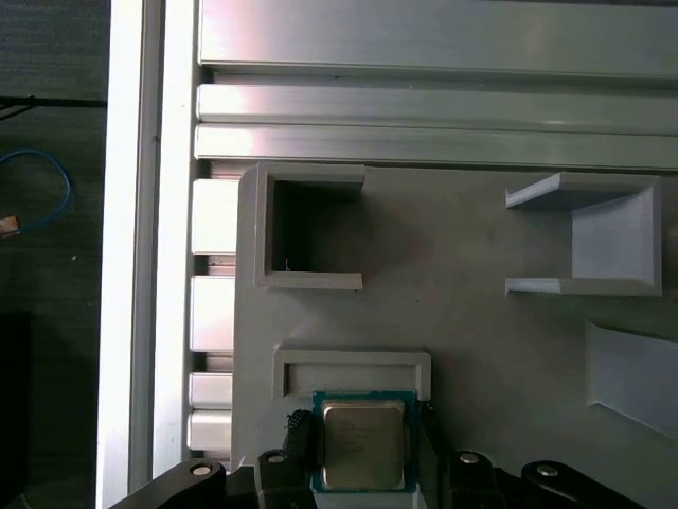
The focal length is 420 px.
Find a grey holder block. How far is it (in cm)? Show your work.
Location: (616, 209)
Edges: (583, 293), (585, 174)
Apparent size = sqrt((585 - 583)^2 + (293 - 174)^2) = 119 px
True size: about 3.8 cm
Depth = focal length * true size / apparent size = 420 * 3.8 / 119 = 13.4 cm
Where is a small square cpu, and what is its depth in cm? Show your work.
Location: (368, 426)
Edges: (321, 441), (413, 441)
Apparent size = 413 - 321 = 92 px
True size: about 3.3 cm
Depth = focal length * true size / apparent size = 420 * 3.3 / 92 = 15.1 cm
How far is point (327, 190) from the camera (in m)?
0.15
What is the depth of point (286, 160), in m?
0.18
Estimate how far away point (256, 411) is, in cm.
16.5
